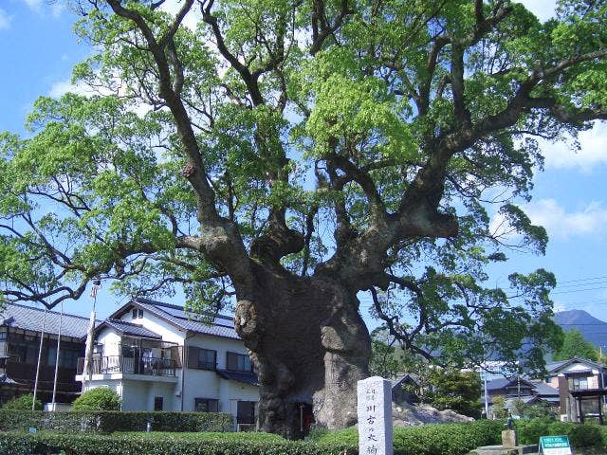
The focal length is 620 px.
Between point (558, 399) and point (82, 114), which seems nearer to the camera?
point (82, 114)

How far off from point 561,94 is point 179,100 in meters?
8.70

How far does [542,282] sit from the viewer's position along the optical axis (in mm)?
17406

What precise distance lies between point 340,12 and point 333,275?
6987 mm

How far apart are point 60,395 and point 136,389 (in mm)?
4765

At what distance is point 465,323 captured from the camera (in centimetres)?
1792

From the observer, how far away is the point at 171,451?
10.9 meters

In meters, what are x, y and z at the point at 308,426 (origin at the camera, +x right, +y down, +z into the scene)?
(0.14, 5.35, 16.69)

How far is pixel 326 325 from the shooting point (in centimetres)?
1612

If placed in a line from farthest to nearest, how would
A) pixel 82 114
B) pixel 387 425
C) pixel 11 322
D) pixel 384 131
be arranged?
pixel 11 322 > pixel 82 114 > pixel 384 131 > pixel 387 425

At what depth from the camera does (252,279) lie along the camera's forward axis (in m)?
16.0

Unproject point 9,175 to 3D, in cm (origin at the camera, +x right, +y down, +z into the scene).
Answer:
(-724, -127, 1529)

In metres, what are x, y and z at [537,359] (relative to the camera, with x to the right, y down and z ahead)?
(6.43, 3.64, 17.05)

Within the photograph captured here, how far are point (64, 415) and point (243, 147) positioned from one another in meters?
12.8

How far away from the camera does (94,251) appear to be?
14.0 meters

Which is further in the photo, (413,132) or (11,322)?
(11,322)

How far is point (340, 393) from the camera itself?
1527 cm

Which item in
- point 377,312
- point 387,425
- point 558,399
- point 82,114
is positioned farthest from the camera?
point 558,399

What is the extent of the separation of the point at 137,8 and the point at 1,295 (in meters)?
7.40

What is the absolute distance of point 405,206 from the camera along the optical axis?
16.4m

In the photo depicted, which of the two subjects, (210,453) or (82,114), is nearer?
(210,453)

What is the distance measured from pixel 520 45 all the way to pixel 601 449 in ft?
36.8

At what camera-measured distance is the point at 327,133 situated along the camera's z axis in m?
13.7
